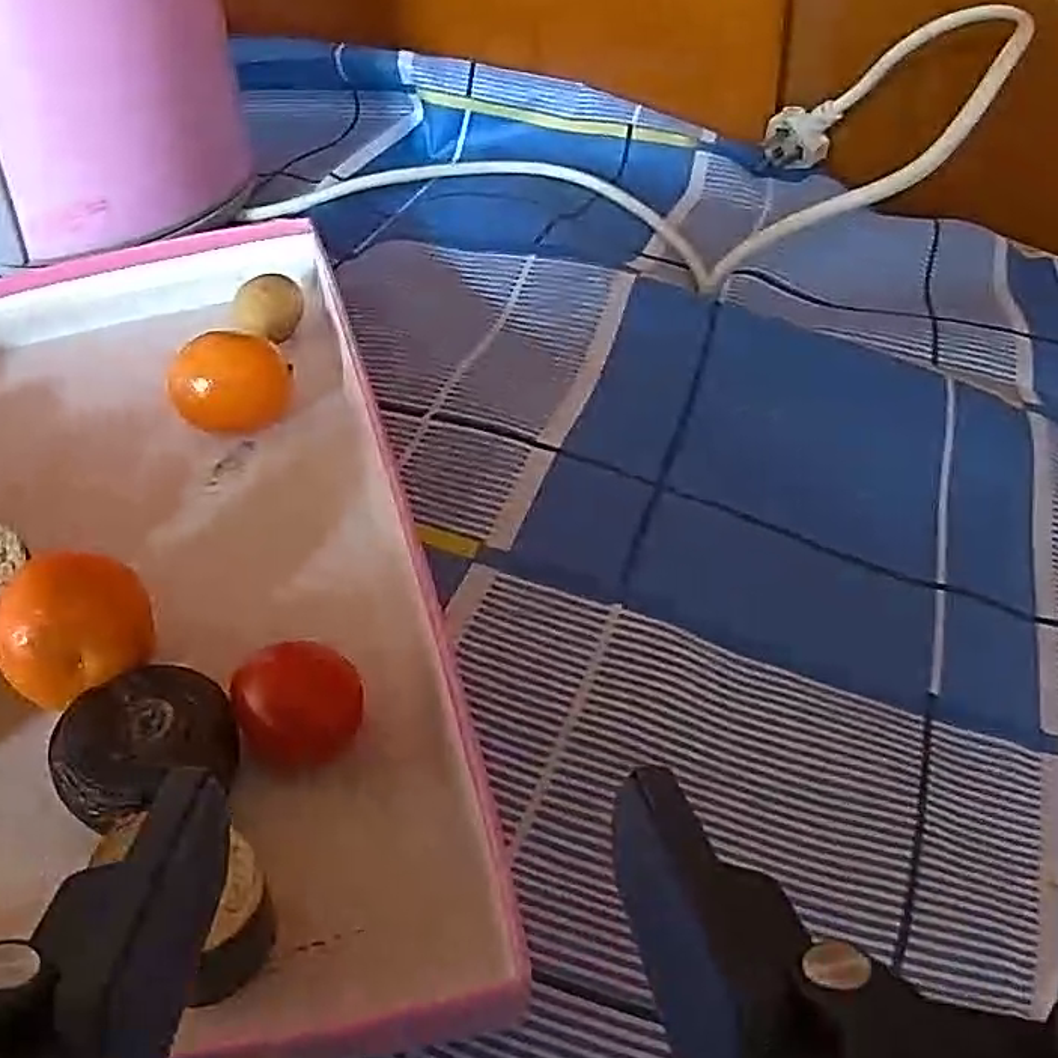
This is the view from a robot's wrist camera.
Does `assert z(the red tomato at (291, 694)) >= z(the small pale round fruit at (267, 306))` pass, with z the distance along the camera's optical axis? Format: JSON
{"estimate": "no"}
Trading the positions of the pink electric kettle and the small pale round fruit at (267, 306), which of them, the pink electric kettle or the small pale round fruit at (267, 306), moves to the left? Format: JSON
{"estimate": "the small pale round fruit"}
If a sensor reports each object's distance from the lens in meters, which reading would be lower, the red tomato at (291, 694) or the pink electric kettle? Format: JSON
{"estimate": "the red tomato"}
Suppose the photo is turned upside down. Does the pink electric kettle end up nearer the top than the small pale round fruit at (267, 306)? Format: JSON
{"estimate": "no"}
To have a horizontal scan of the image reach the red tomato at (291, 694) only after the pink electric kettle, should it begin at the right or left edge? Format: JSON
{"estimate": "left"}
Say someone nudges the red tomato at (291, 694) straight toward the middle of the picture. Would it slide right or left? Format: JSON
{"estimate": "right"}
